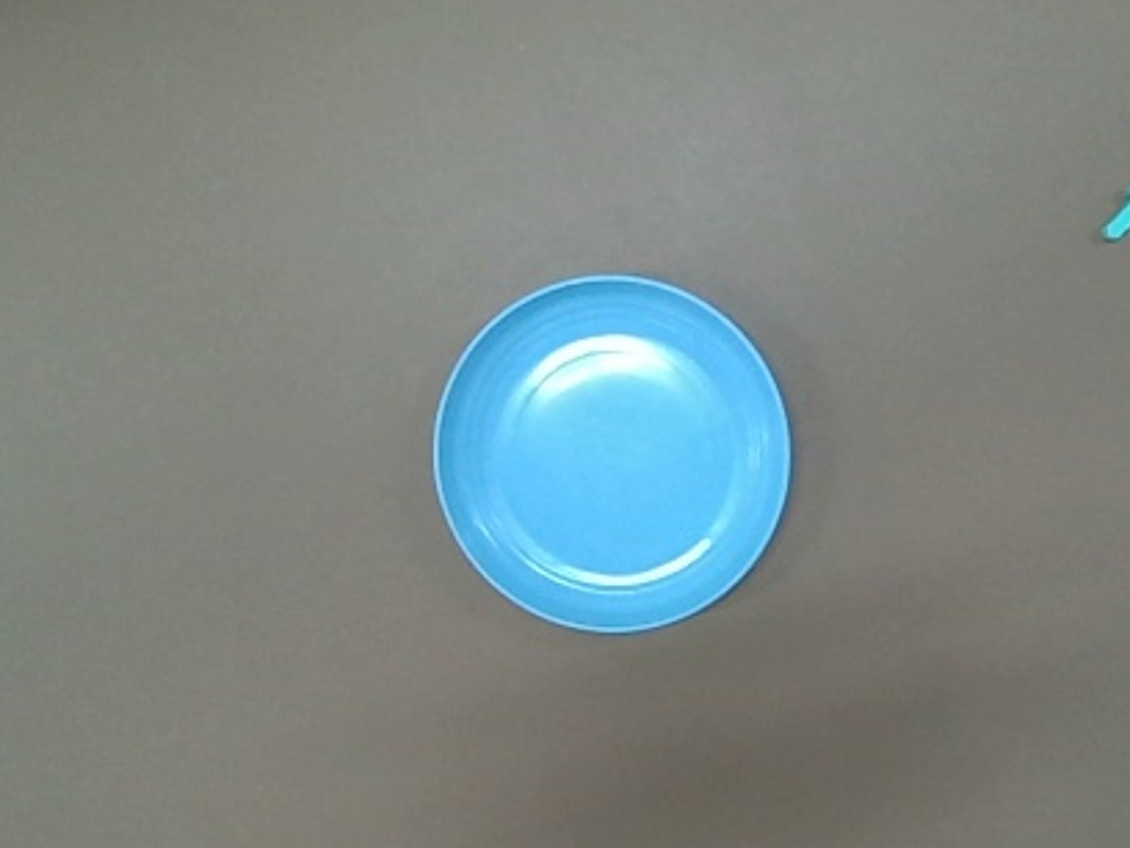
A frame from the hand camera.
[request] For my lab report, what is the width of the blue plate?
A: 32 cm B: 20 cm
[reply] B
